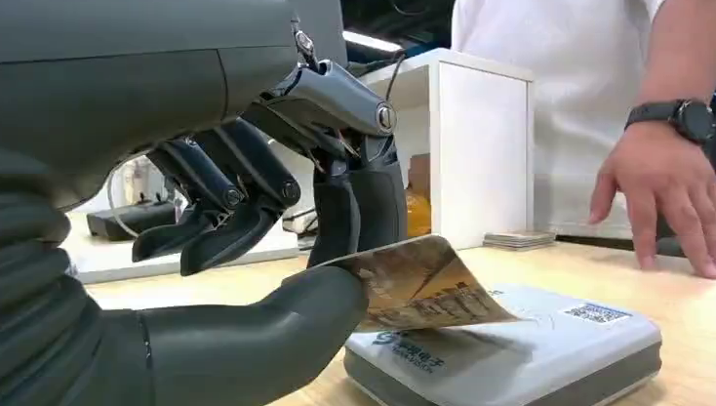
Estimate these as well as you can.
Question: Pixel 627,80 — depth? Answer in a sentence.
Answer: Pixel 627,80 sits about 597 mm away.

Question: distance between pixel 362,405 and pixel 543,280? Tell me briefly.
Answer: Straight line: 249 mm.

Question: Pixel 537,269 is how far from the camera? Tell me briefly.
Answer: 410 mm or so.

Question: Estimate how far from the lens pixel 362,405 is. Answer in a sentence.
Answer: The depth is 184 mm.

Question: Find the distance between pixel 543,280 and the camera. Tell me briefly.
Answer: Close to 370 mm.

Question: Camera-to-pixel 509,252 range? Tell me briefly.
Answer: Estimated at 500 mm.

